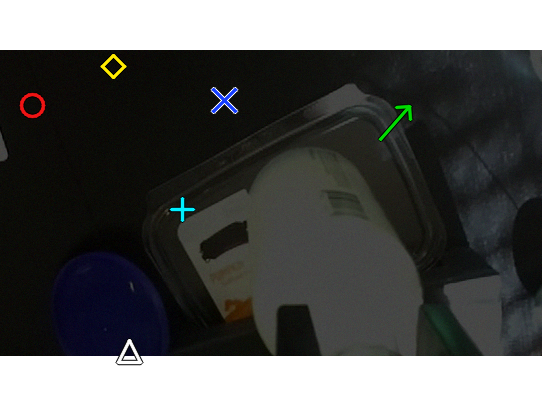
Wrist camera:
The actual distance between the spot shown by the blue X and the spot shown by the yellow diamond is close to 67 millimeters.
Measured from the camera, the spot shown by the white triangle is 472 millimeters away.
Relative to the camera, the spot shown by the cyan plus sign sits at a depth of 455 millimeters.
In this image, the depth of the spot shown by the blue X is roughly 447 millimeters.
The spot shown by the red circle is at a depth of 431 millimeters.
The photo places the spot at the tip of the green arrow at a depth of 464 millimeters.
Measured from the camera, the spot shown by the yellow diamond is 433 millimeters away.
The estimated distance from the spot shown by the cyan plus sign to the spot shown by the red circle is 106 millimeters.
